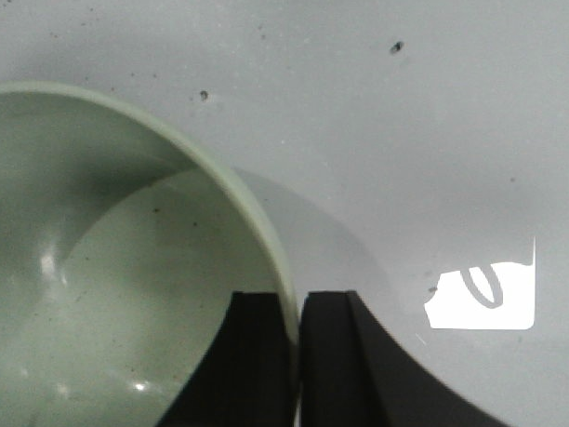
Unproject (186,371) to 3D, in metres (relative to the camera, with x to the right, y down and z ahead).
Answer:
(-0.036, 0.058, 0.169)

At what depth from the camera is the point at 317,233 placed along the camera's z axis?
6.61 inches

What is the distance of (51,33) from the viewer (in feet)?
0.572

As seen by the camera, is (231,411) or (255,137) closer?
(231,411)

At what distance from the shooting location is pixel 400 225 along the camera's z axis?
0.530 ft

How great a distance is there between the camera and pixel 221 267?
0.165m

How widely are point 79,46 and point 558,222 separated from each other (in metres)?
0.181

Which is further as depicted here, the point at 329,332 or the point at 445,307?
the point at 445,307

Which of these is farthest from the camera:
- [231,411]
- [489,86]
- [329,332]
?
[489,86]

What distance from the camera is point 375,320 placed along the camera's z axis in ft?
0.324

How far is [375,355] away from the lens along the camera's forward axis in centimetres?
8.6

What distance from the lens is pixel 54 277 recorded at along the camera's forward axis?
171 mm

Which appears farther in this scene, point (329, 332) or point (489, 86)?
point (489, 86)

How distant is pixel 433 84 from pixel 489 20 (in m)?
0.025

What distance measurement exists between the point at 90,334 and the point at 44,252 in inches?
1.35

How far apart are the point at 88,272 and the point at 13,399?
1.85 inches

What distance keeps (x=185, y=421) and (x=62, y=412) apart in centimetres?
11.2

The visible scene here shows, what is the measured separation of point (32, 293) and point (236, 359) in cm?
11.5

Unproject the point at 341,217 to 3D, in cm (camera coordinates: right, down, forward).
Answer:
(2.1, 0.1, 16.5)

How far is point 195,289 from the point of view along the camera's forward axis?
0.553 feet

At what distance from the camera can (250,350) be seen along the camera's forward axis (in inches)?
3.55

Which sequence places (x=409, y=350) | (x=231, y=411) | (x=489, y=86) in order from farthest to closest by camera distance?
1. (x=409, y=350)
2. (x=489, y=86)
3. (x=231, y=411)

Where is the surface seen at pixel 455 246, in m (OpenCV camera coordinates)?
(0.059, 0.011, 0.159)
